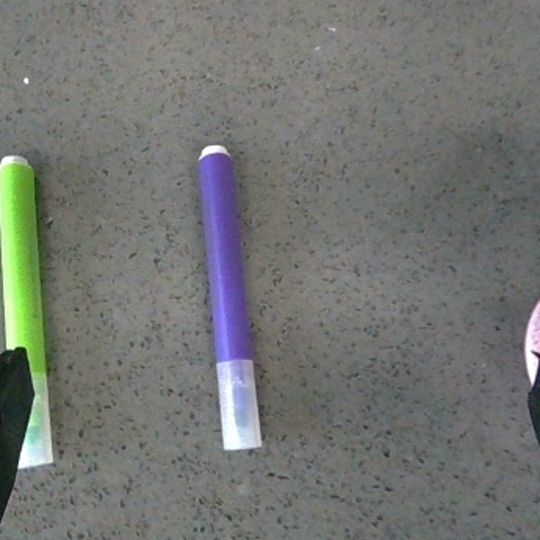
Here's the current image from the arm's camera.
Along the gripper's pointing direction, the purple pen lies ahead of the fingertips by 0.129 m.
